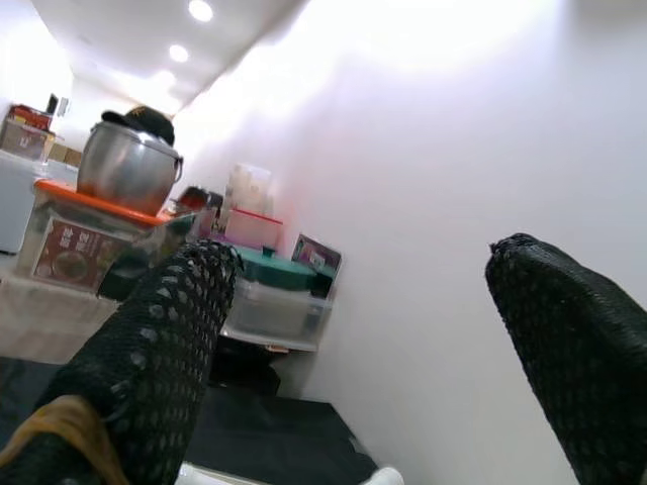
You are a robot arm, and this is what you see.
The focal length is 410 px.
Give a pixel on the steel pot, and its distance along the optical axis in cm. Answer: x=128, y=161, 113.0 cm
Please give distance of the spot at x=241, y=400 from the spot at x=66, y=197. In cm, please. Leave out the unit. Answer: 69.5
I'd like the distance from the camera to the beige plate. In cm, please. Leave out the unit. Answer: Not in the image
How far is the spot at x=468, y=89 from me, looking through this camera? In cm, please. Leave out the unit. Answer: 89.6
